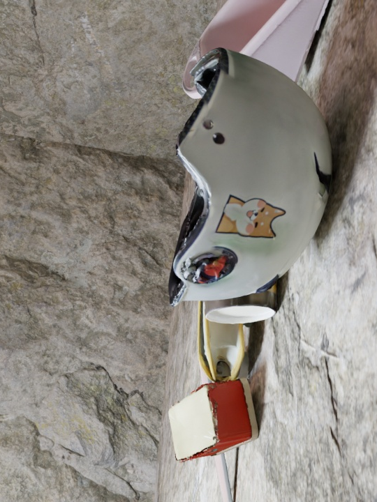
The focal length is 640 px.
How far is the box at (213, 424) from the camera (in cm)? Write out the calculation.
Endpoints: (170, 428), (254, 411)
Physical size ≈ 12.1 cm
Apparent size = sqrt((254 - 170)^2 + (428 - 411)^2) = 86 px
Depth = focal length * physical size / apparent size = 640 * 12.1 / 86 = 90.0 cm
